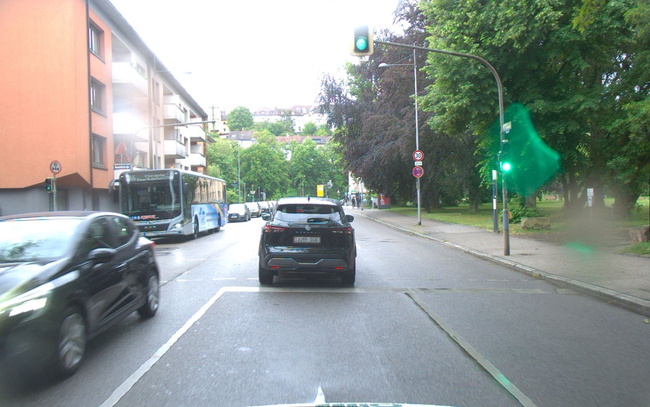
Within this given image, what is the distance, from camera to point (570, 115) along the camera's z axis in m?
26.2

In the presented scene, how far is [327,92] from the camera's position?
2185 inches

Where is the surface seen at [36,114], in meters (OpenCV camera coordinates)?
(-13.55, -3.76, 25.18)

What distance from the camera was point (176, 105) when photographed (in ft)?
146

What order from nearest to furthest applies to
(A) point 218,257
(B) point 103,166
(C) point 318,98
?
(A) point 218,257
(B) point 103,166
(C) point 318,98

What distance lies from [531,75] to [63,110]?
21.9 metres

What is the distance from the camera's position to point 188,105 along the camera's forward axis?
56.3 meters

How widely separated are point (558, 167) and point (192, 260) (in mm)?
18640

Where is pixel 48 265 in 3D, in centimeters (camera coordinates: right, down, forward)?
(-255, 57, 496)

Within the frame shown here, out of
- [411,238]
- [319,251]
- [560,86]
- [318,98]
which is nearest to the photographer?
[319,251]

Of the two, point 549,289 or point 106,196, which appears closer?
point 549,289

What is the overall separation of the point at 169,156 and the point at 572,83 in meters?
33.2

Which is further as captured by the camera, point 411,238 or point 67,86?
point 67,86

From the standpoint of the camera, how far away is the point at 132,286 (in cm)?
664

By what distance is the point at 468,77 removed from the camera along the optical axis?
81.3 ft

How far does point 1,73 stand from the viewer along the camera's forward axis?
25062 mm

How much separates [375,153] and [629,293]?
38141 mm

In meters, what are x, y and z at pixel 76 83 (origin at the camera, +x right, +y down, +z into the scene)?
(-11.80, -5.16, 25.41)

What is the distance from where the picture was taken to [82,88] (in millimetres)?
26171

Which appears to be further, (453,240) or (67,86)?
(67,86)

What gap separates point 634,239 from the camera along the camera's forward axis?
50.2ft

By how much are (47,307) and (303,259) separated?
487 cm

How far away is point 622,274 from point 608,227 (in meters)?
12.7
